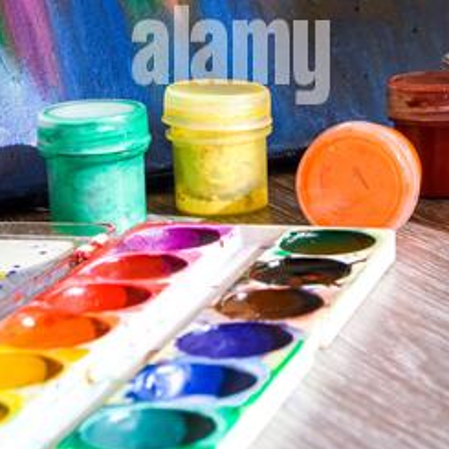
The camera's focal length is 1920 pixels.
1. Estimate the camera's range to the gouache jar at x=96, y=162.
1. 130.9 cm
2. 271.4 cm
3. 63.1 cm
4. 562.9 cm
3
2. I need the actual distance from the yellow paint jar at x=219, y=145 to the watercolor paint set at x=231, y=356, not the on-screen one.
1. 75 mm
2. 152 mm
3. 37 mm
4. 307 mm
2
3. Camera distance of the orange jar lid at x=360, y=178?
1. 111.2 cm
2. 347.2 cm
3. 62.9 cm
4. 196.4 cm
3
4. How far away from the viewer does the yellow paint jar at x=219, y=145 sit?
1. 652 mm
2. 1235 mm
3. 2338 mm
1
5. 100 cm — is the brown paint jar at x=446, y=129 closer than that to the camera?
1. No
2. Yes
2
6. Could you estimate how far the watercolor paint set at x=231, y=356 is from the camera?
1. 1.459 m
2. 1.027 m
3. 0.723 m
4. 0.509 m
4
